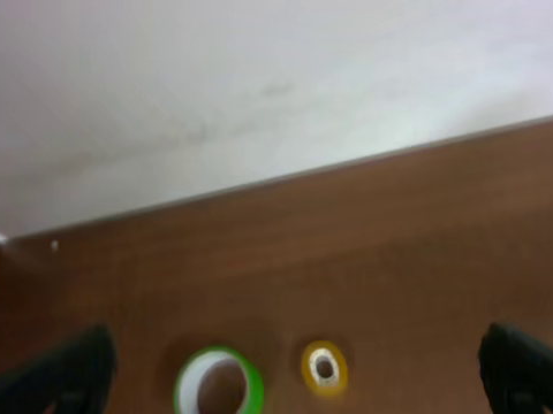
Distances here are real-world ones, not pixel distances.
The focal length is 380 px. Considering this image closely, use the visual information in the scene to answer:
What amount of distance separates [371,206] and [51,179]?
0.462 meters

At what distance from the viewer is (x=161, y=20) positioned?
37.8cm

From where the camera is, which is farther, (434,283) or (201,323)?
(201,323)

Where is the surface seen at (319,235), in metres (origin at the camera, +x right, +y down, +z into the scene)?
(0.063, 0.041, 0.537)

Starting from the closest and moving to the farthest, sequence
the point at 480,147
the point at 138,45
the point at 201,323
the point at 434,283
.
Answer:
the point at 138,45
the point at 434,283
the point at 201,323
the point at 480,147

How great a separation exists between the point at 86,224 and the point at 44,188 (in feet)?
0.336

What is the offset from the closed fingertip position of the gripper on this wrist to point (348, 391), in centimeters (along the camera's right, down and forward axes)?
(7.7, 17.8, 32.7)

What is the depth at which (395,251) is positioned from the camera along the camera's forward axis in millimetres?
498

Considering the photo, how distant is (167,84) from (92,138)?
0.442ft

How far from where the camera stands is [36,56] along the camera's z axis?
397 mm

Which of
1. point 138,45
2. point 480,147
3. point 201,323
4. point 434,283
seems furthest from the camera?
point 480,147

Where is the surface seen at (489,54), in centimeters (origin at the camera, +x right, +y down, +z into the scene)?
(26.7, -19.2, 45.0)

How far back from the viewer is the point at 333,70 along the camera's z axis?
1.466 feet

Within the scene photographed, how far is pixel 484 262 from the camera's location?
0.462 m

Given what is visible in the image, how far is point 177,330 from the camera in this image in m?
0.508

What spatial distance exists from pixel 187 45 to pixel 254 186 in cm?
25.7

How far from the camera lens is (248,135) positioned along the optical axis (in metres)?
0.522

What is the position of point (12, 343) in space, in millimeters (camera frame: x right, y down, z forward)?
(-377, 196, 557)

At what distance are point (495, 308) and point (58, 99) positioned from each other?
569 mm

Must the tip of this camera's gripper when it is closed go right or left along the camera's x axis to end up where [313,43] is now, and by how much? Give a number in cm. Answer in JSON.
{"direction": "right", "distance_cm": 3.7}

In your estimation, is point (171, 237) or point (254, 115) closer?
point (254, 115)

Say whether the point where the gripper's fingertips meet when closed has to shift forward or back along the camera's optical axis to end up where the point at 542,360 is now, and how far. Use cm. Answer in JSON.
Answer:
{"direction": "back", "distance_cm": 2.6}

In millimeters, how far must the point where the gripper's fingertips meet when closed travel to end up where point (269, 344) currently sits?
401

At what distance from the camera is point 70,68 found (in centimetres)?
41.1

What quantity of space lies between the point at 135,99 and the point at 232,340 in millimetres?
321

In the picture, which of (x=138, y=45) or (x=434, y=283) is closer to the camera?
(x=138, y=45)

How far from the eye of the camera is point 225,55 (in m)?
0.417
